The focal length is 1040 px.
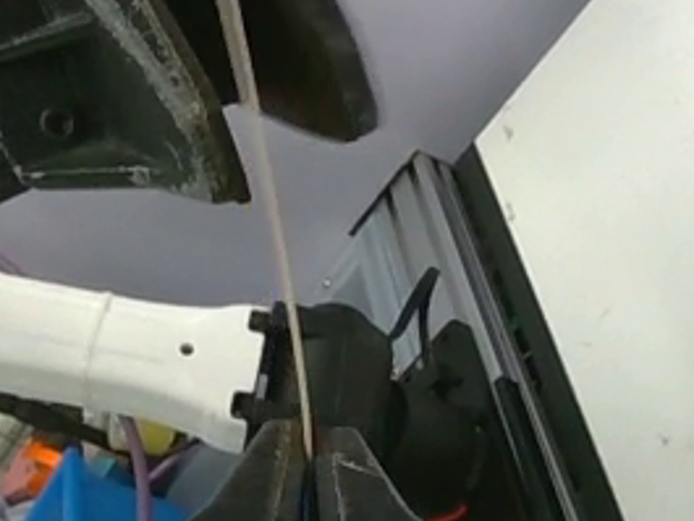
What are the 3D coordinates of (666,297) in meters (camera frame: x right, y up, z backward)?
(0.160, -0.019, -0.518)

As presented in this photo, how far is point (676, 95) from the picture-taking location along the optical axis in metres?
0.575

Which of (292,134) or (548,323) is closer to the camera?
(548,323)

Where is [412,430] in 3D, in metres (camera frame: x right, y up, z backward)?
(0.035, -0.091, -0.547)

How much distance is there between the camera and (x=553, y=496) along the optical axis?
0.526 m

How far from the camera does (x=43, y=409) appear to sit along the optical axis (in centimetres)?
94.6

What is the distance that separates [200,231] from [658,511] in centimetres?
47.1

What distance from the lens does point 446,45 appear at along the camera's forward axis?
29.83 inches

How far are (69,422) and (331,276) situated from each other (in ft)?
0.975

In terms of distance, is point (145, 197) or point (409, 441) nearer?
point (409, 441)

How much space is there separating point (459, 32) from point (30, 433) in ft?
1.837

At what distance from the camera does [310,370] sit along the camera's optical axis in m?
0.510

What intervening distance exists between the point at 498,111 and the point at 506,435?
1.028 ft

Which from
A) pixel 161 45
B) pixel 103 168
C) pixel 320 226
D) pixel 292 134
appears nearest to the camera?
pixel 161 45

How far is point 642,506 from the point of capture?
0.472 metres

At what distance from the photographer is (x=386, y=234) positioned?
0.801 meters

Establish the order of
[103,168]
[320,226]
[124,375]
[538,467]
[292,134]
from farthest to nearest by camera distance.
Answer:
[320,226]
[292,134]
[538,467]
[124,375]
[103,168]

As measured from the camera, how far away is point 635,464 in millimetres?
488

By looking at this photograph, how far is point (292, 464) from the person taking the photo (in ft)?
0.415

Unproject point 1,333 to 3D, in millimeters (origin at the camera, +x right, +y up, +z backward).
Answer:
(-169, -36, -499)

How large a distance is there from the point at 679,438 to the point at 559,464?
0.264ft

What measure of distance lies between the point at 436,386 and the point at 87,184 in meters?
0.471

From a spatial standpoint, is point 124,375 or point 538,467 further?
point 538,467
